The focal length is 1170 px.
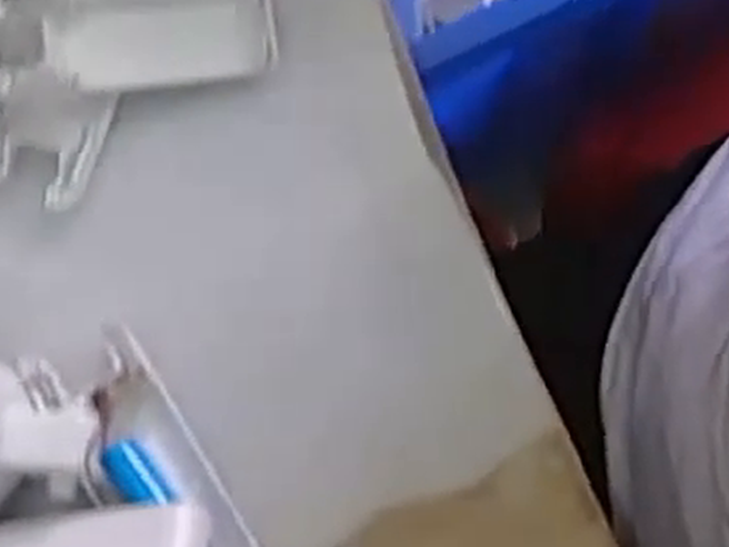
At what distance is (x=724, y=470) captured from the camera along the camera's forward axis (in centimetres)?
46.3

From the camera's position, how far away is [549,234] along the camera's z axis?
69.9 centimetres

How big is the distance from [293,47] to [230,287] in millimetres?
96

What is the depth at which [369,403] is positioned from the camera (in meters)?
0.432

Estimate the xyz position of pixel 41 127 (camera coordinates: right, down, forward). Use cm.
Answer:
(-12.0, -5.5, 44.8)

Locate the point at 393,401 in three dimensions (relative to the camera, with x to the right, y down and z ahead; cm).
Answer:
(1.1, 4.6, 43.1)

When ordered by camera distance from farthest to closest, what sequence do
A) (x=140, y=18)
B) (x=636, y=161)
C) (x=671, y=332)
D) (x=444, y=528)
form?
(x=636, y=161) → (x=671, y=332) → (x=140, y=18) → (x=444, y=528)

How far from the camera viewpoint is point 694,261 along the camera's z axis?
1.688ft

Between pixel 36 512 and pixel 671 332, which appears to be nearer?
pixel 36 512

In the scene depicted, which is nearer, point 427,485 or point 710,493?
point 427,485

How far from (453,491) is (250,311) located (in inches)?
3.87

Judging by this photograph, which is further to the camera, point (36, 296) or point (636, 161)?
point (636, 161)

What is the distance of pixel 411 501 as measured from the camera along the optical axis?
1.368 ft

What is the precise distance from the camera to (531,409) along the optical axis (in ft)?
1.403

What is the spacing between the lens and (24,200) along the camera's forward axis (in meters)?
0.446

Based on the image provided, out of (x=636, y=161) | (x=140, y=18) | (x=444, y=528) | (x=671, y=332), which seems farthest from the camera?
(x=636, y=161)

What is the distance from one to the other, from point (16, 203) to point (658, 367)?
0.270 m

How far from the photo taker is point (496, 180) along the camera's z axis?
2.272 feet

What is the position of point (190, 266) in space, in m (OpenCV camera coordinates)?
(-0.063, -0.003, 0.438)

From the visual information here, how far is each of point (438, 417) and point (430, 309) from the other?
40 mm

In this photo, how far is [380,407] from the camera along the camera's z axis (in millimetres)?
431

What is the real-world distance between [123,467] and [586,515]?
6.33 inches
